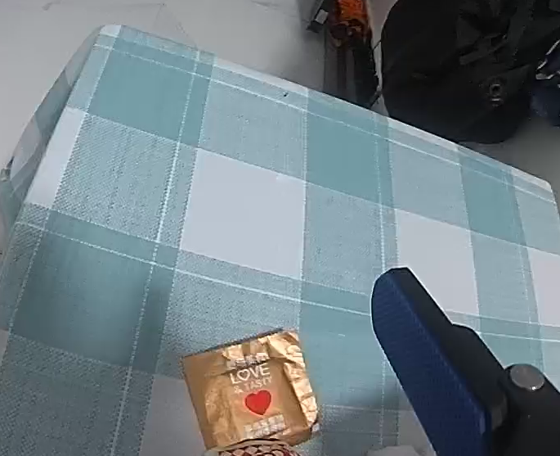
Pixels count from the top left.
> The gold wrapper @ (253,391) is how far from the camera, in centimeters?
Its depth is about 24.6 centimeters.
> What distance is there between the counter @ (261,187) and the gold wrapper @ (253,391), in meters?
Roughly 0.128 meters.
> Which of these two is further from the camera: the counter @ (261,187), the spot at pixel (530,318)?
That's the spot at pixel (530,318).
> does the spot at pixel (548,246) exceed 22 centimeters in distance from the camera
Yes
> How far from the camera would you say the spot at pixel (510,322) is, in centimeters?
Somewhere near 35.6 centimeters.
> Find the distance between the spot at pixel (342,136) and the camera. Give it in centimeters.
Around 36.6 centimeters.
